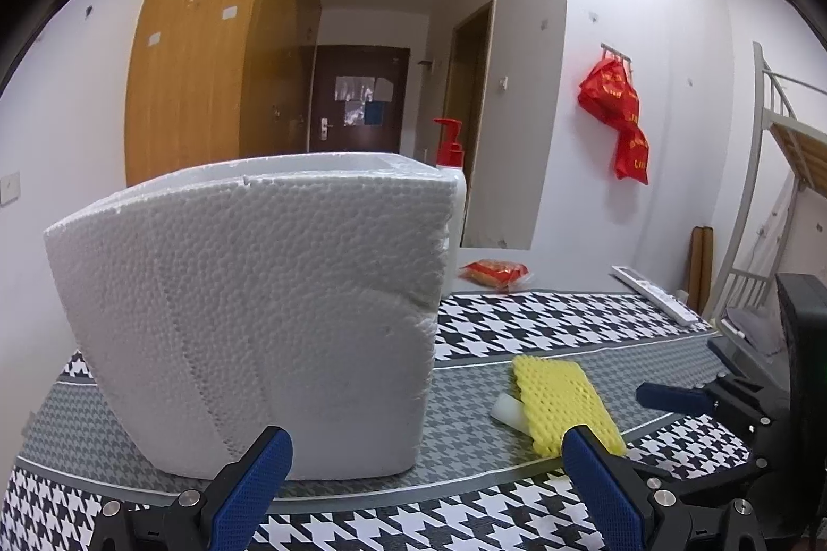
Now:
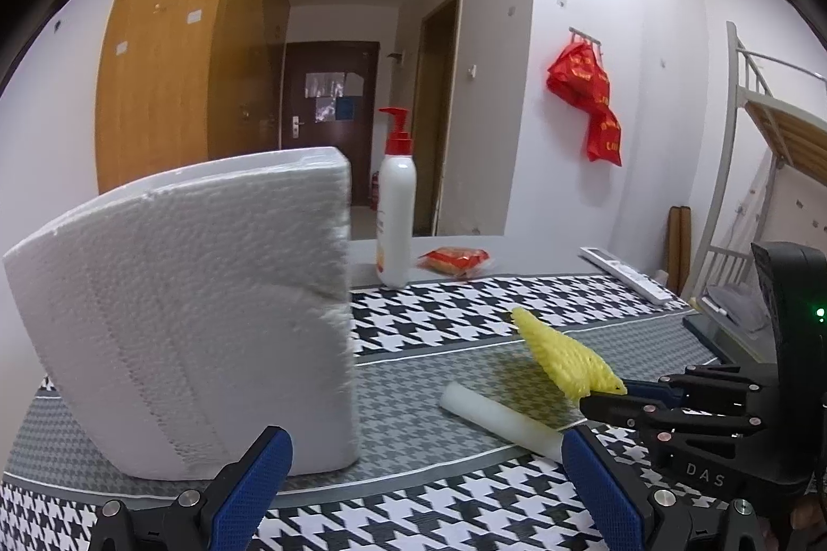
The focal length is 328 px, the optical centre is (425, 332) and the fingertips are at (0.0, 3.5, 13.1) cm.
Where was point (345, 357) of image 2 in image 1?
[429, 365]
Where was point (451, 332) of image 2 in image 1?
[496, 344]
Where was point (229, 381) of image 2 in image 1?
[307, 383]
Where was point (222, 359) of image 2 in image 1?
[304, 360]
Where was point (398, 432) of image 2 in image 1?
[452, 439]
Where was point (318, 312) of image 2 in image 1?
[414, 320]
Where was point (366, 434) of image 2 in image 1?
[423, 440]
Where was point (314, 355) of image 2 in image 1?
[401, 362]
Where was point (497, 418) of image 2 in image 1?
[545, 429]
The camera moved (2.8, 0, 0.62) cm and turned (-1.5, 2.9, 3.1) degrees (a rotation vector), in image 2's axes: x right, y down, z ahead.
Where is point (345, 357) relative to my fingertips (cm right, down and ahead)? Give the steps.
Match in image 1: (429, 365)
Lens distortion: small
Without the rotation = (429, 365) rotated by (1.5, -2.9, -3.1) degrees = (414, 357)
Disparity in x = 414 - 345 = 69 px
Pixels from centre = 414 - 425 = -11 px
Depth = (focal length * move right - pixels from centre * move ahead) / disparity = (328 * 2.8 - (-11) * 0.62) / 69 = (918.4 - (-6.82)) / 69 = 925.22 / 69 = 13.4 cm
Right of the camera ≈ -3.4 cm
Down from the camera ≈ 1.1 cm
Offset = (right, down, depth) - fingertips = (-3.4, 1.1, 13.4) - (0.0, 3.5, 13.1) = (-3.4, -2.4, 0.3) cm
Is that point where the fingertips would close? no
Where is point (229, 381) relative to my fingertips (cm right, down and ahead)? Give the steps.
Match in image 1: (307, 383)
Lens distortion: too large to triangulate
Estimated depth ≈ 11.7 cm
Right of the camera ≈ -8.1 cm
Down from the camera ≈ 2.0 cm
Offset = (right, down, depth) - fingertips = (-8.1, 2.0, 11.7) - (0.0, 3.5, 13.1) = (-8.1, -1.5, -1.4) cm
Is that point where the fingertips would close? no
